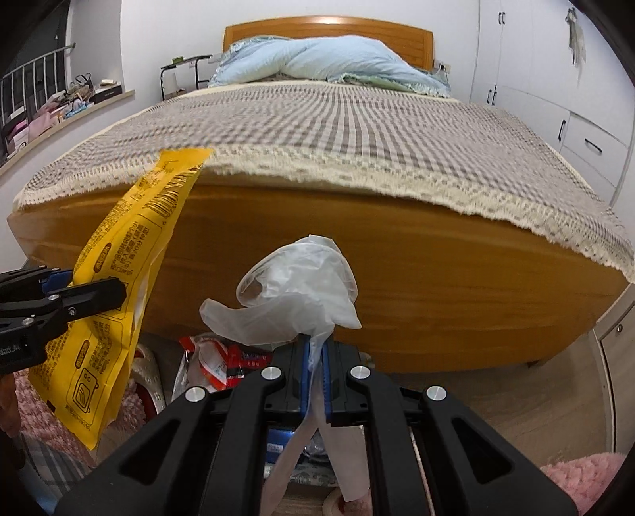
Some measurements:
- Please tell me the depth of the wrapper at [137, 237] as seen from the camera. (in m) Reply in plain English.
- From where the picture was taken, the wrapper at [137, 237] is about 0.112 m away.
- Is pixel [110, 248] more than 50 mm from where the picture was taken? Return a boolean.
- True
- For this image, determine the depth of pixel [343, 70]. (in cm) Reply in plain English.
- The estimated depth of pixel [343, 70] from the camera is 91.0 cm.
